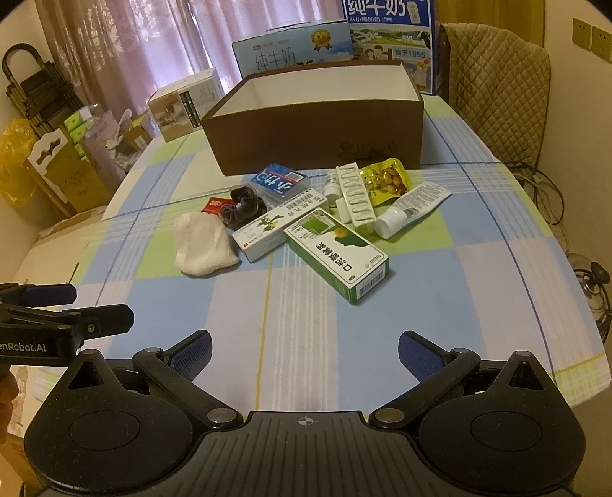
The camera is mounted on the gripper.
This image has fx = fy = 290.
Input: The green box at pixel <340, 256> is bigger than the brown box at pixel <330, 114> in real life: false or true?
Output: False
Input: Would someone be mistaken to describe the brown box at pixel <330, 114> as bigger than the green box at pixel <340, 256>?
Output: No
